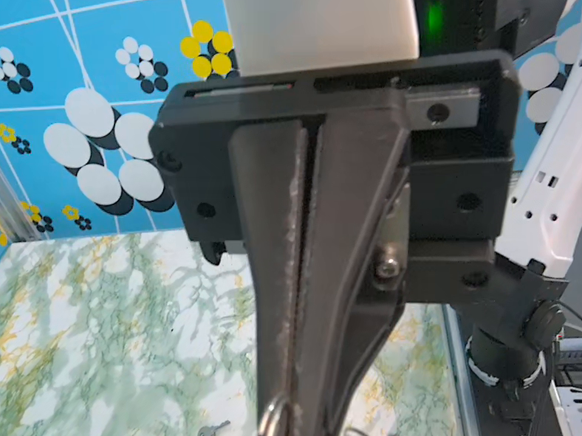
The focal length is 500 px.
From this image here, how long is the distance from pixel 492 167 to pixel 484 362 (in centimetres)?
41.5

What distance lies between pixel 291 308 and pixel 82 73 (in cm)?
72.6

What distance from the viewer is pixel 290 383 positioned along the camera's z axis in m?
0.100

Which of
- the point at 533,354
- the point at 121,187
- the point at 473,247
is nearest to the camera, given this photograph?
the point at 473,247

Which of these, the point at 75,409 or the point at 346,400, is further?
the point at 75,409

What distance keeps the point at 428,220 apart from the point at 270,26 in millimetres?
68

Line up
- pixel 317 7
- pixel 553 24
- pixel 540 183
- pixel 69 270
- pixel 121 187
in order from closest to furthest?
pixel 317 7 → pixel 553 24 → pixel 540 183 → pixel 69 270 → pixel 121 187

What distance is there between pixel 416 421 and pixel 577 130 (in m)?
0.287

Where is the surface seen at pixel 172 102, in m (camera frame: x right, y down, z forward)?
(-0.035, -0.031, 0.146)

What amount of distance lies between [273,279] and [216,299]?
57.7cm

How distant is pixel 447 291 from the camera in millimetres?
158

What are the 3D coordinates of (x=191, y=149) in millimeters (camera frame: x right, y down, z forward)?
(-29, -18, 141)

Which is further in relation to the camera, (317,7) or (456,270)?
(456,270)

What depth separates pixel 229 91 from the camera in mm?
150

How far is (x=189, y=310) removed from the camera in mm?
662

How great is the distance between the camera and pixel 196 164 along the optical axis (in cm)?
14.5

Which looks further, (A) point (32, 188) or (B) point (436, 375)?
(A) point (32, 188)

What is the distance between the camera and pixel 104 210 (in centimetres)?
87.0

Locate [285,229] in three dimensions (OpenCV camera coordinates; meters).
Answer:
(-0.002, 0.003, 0.115)

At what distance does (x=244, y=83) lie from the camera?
0.488 feet

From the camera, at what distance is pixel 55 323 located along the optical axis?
26.62 inches

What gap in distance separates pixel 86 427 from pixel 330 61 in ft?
1.779

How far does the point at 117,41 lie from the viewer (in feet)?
2.294
